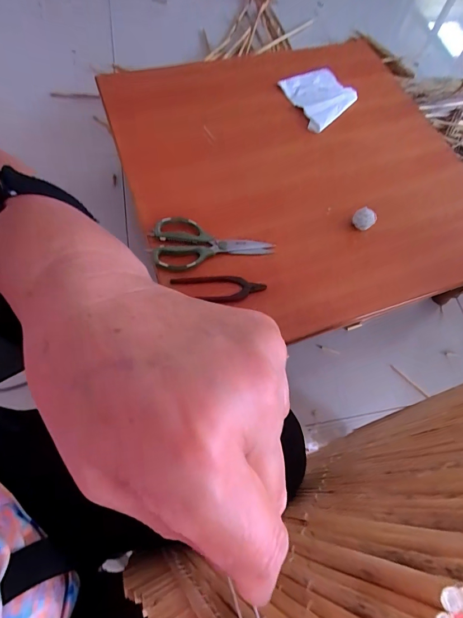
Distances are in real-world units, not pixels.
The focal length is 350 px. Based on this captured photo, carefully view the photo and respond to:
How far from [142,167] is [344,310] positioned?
0.52 meters

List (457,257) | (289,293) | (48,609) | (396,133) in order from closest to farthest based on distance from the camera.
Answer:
(48,609) < (289,293) < (457,257) < (396,133)

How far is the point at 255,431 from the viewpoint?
0.09m

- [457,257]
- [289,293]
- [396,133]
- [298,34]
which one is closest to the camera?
[289,293]

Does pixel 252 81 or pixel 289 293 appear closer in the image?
pixel 289 293

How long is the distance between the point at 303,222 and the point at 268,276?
0.441 ft

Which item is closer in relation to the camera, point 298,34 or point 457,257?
point 457,257

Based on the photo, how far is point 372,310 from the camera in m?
0.57

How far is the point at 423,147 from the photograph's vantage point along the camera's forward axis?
68.6 cm

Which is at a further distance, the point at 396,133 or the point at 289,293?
the point at 396,133

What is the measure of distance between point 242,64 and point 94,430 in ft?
2.69

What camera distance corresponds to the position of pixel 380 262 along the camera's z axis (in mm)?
611

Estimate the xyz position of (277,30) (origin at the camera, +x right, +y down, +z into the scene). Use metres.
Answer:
(0.170, -1.036, 1.289)

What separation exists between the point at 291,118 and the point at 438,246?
39.8cm

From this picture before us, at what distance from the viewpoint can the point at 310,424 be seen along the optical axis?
0.70 metres

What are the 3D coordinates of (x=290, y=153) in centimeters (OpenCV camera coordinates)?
(11.8, -31.0, 69.0)

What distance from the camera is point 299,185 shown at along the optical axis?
26.04 inches

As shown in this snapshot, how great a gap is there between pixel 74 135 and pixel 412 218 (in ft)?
2.98

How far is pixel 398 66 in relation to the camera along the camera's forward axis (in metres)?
1.15

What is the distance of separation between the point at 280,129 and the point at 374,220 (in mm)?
277

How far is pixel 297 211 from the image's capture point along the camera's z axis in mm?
628

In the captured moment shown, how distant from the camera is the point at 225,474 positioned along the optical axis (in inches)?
3.29

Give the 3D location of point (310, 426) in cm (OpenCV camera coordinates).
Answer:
(15.9, 23.7, 70.0)
